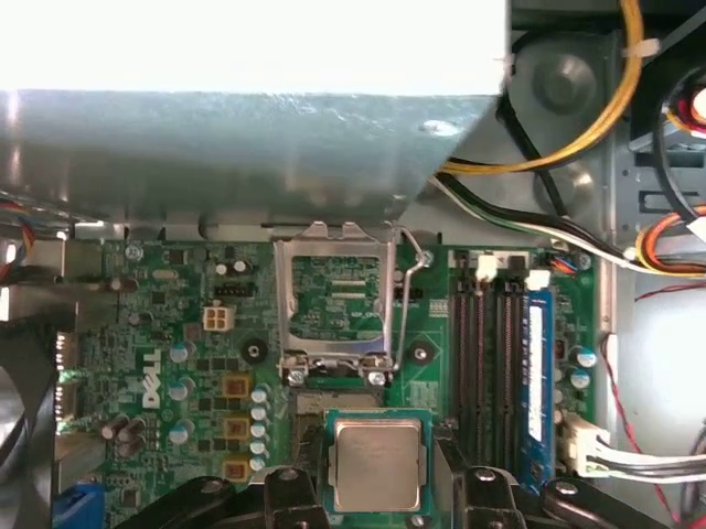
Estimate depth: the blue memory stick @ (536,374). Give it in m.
approximately 0.176 m
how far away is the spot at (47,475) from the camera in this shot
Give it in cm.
approximately 14.5 cm
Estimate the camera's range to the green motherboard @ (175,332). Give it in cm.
approximately 19.8 cm
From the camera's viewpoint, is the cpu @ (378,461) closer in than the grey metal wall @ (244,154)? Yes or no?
no
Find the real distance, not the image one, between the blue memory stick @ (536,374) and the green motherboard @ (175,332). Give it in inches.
approximately 6.2 in
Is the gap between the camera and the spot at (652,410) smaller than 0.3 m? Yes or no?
yes
